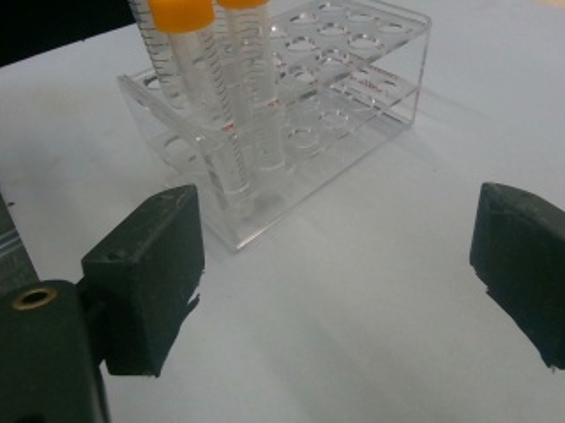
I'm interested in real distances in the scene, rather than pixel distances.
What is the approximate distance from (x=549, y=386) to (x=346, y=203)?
127 millimetres

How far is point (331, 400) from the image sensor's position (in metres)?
0.15

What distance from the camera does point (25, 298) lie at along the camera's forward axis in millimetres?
66

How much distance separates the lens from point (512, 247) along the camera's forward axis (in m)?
0.08

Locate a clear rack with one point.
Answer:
(334, 80)

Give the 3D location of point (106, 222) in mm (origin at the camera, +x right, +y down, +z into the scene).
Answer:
(-102, 7, 232)

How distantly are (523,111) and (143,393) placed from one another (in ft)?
0.95

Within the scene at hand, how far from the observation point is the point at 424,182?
224mm

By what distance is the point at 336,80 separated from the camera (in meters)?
0.19

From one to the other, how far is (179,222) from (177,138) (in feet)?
0.35

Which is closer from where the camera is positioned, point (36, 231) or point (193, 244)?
point (193, 244)

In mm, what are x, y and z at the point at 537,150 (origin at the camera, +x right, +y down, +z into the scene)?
(163, -39, 232)

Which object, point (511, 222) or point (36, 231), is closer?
point (511, 222)

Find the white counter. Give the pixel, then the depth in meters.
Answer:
(486, 106), 0.268 meters

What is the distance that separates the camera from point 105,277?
6.9 cm

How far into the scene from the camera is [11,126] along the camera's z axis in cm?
31.5

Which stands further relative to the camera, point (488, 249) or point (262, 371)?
point (262, 371)

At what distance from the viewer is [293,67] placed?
0.20 m

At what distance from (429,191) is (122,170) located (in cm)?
19.8
